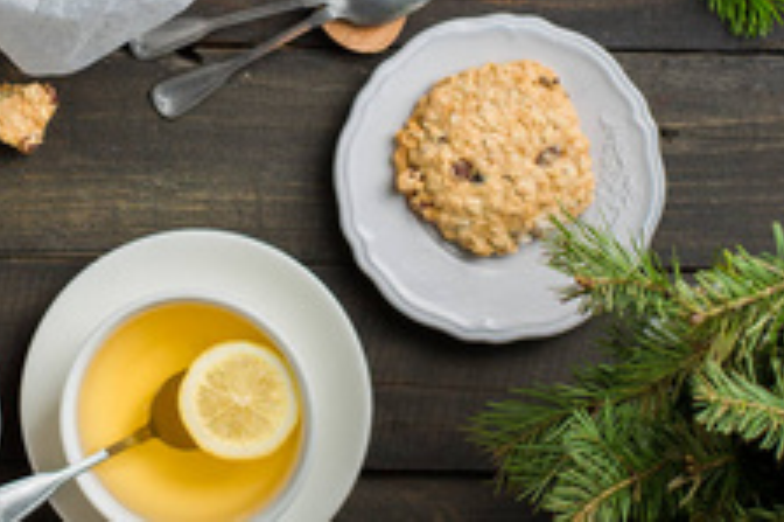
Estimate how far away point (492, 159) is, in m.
0.887
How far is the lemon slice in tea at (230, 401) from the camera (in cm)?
83.2
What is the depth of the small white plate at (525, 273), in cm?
89.6
